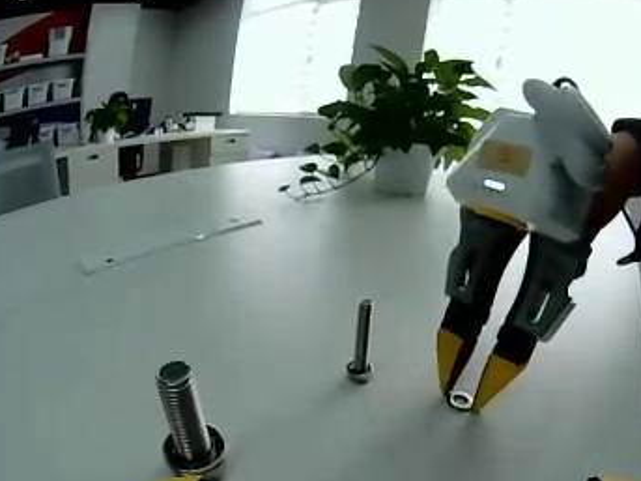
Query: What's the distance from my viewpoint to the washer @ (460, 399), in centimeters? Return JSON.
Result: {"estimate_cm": 24.2}
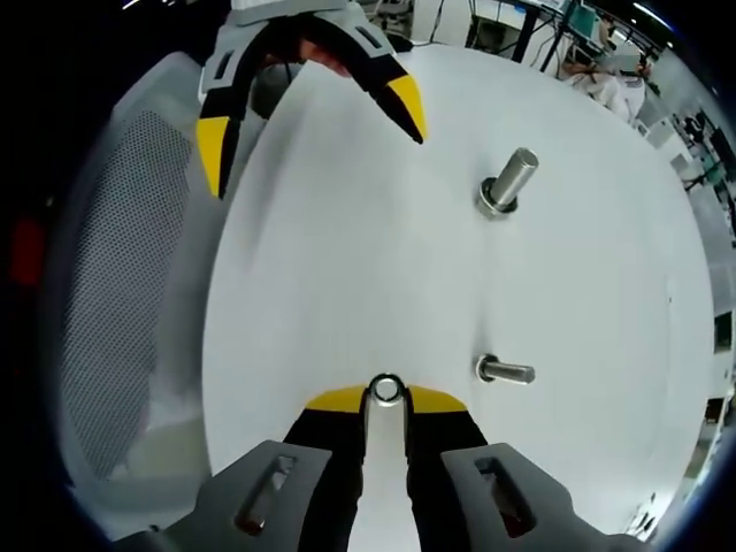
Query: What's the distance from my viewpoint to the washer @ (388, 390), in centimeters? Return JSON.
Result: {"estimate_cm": 12.4}
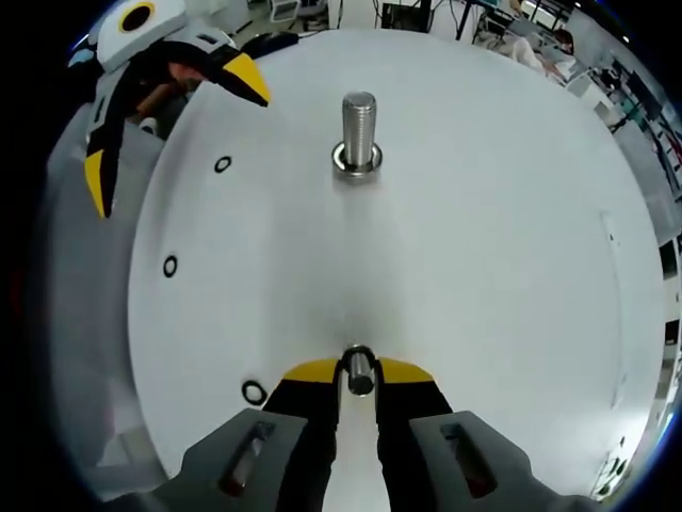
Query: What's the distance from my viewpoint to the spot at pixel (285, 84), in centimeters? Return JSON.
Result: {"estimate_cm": 19.8}
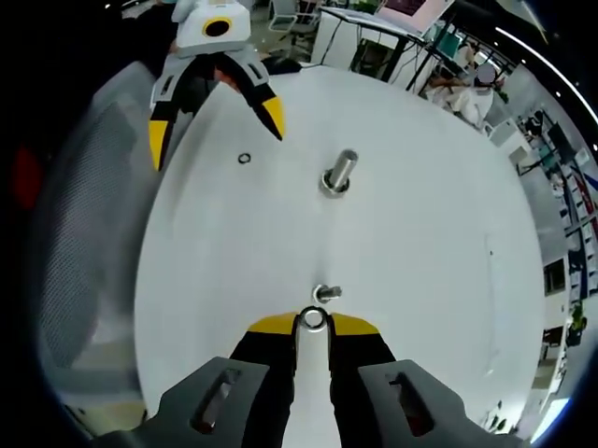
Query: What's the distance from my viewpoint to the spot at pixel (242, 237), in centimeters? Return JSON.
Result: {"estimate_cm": 20.6}
